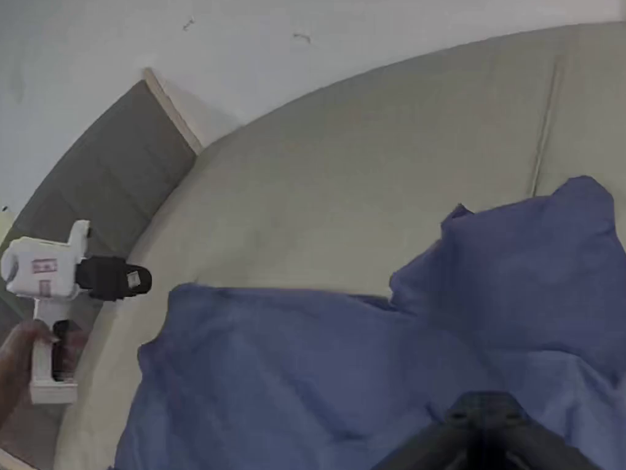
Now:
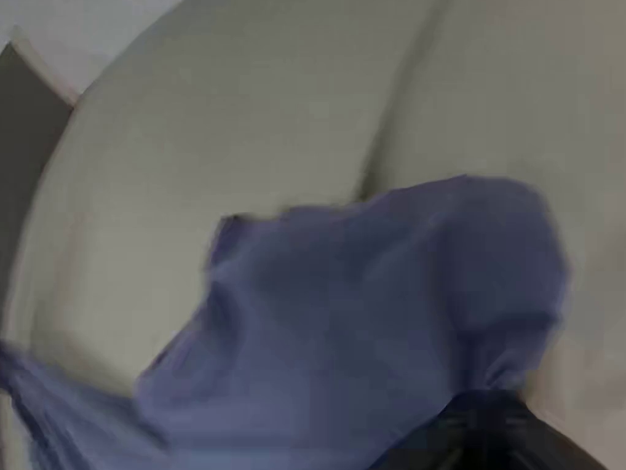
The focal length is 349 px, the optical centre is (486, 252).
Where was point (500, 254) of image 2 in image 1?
[601, 218]
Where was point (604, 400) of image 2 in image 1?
out of view
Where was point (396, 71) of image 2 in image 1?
[538, 152]
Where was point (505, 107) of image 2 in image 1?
[594, 167]
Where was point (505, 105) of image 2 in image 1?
[594, 167]
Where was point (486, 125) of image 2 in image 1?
[587, 175]
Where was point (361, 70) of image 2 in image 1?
[518, 151]
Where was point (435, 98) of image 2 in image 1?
[562, 164]
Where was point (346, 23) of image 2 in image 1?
[498, 125]
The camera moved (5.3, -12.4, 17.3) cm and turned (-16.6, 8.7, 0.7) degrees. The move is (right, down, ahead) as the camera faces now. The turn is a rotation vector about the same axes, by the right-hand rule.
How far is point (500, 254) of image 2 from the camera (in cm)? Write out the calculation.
Match in image 1: (601, 218)
Lens distortion: small
Corrected for the turn = (601, 218) rotated by (16.6, -8.7, -0.7) degrees = (549, 112)
Shift in y = 112 - 254 = -142 px
Pixels from centre = 112 - 252 = -140 px
Depth = (focal length × move down - pixels from centre × move ahead) / shift = (349 × (-12.4) - (-140) × 17.3) / (-142) = (-4327.6 - (-2422)) / (-142) = -1905.6 / (-142) = 13.4 cm
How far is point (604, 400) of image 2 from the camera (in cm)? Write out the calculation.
Match in image 1: out of view, so can't triangulate
Depth ≈ 11.0 cm
